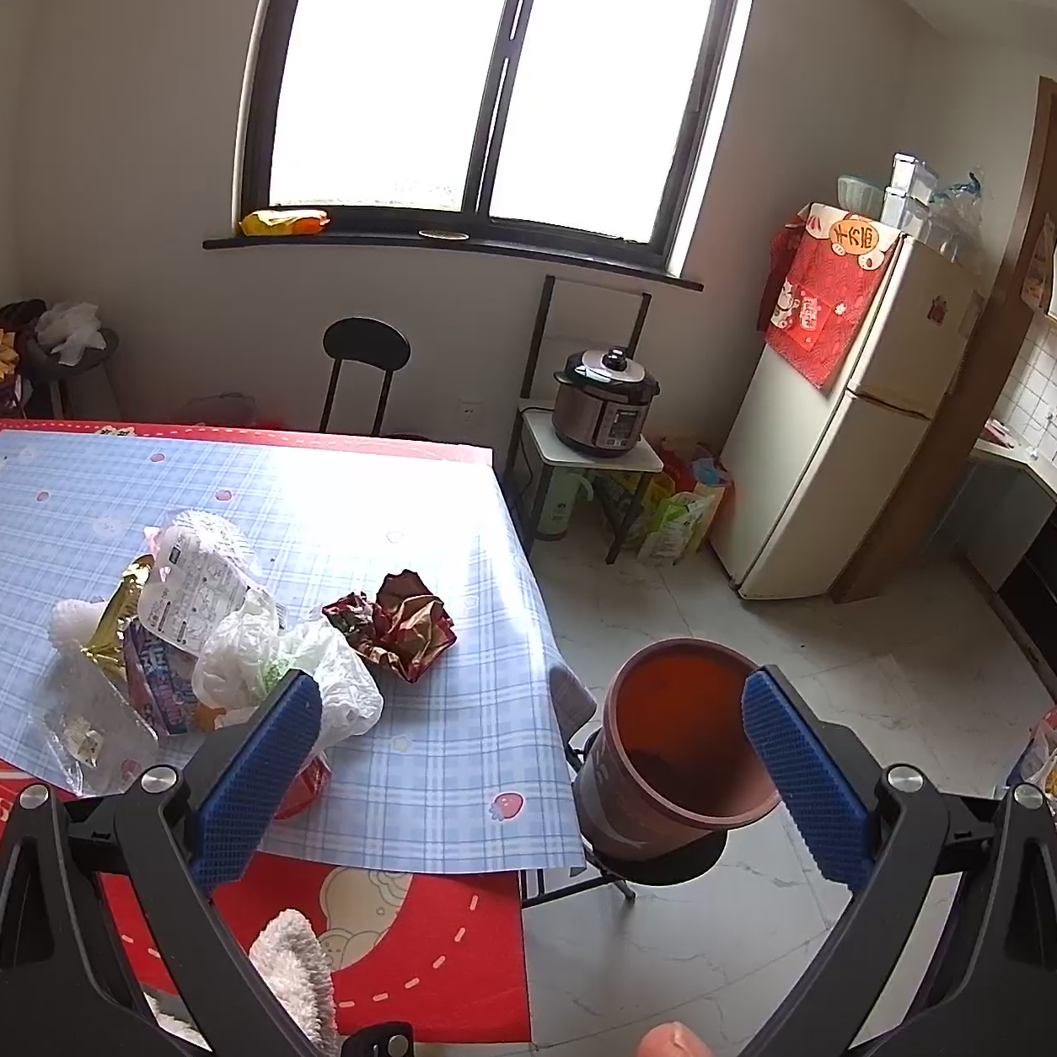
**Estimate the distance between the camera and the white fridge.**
1.42 meters

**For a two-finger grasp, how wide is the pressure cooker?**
0.28 meters

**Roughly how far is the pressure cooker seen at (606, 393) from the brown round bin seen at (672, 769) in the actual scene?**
0.99 meters

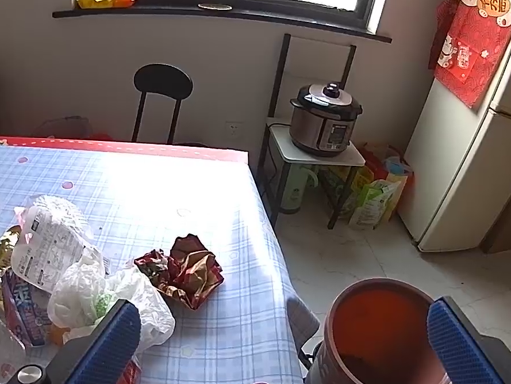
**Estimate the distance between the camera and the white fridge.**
1.45 meters

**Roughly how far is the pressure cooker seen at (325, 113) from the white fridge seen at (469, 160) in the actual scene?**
0.70 meters

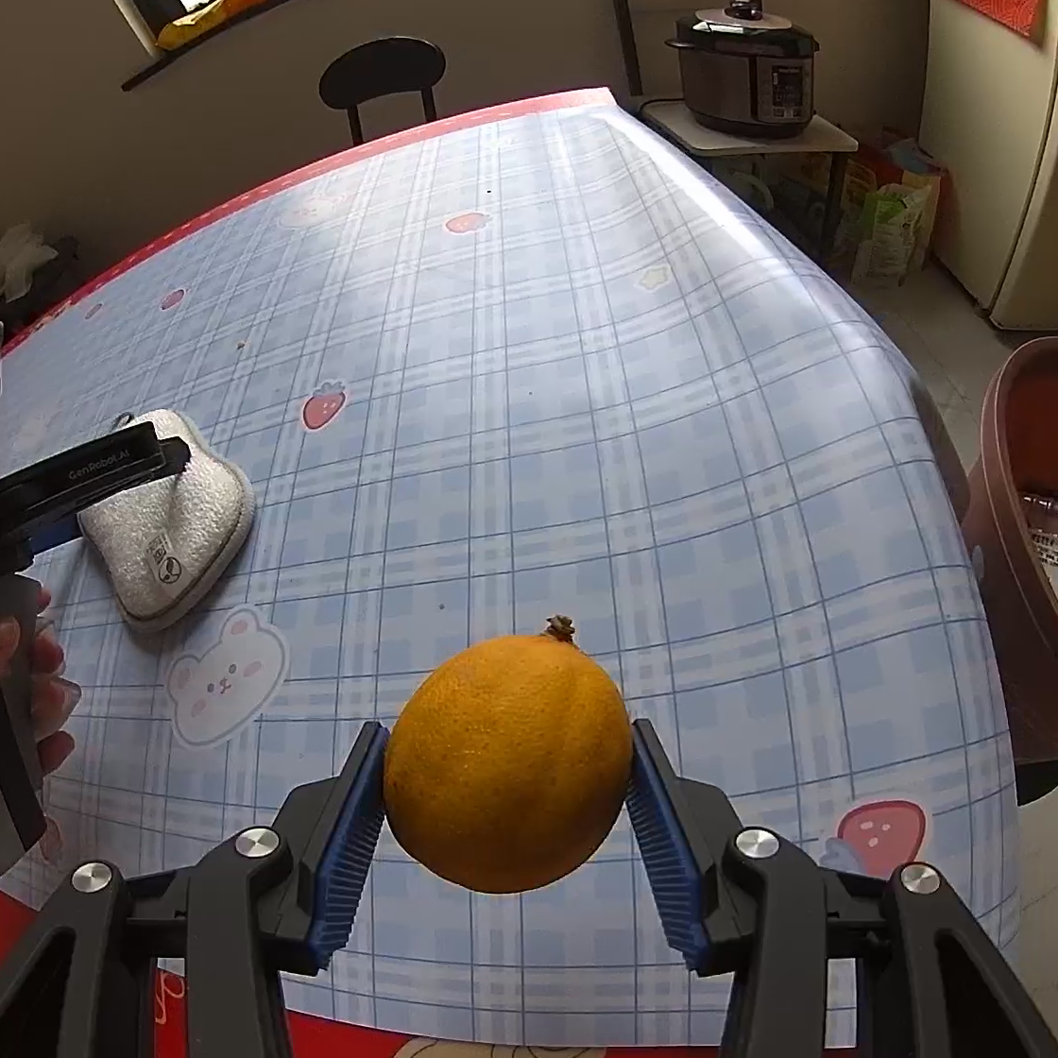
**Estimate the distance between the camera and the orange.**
0.09 meters

